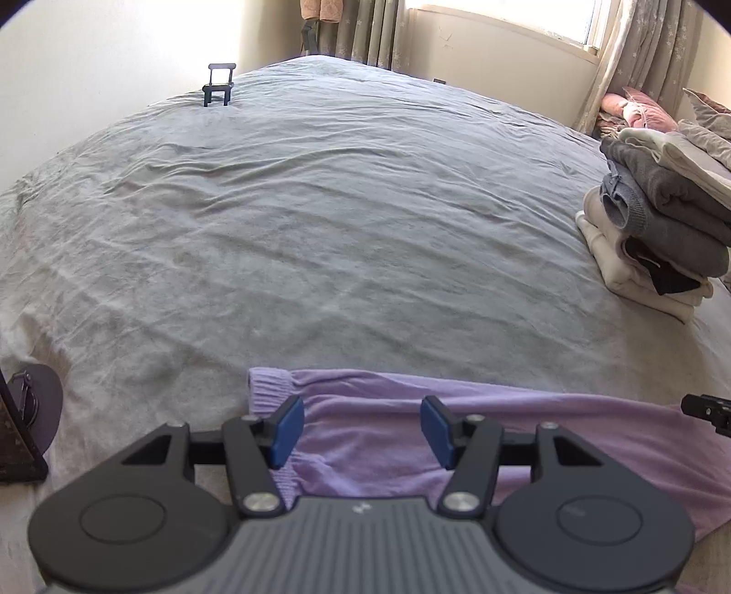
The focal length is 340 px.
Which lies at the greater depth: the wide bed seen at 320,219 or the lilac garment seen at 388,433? The wide bed
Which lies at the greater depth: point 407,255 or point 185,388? Point 407,255
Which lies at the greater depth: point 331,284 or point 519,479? Point 331,284
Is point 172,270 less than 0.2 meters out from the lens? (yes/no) No
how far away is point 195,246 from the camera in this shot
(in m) 0.283 meters
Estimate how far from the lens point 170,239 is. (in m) 0.288 meters
